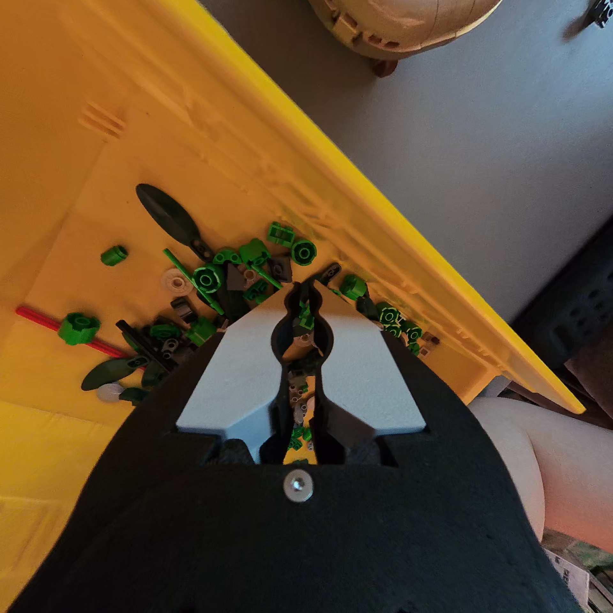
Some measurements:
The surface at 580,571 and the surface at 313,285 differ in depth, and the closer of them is the surface at 313,285.
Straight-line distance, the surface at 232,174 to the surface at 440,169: 13.6 cm.
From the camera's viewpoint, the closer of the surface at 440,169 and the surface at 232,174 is the surface at 232,174.
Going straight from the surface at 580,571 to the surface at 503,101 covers 521.9 cm.
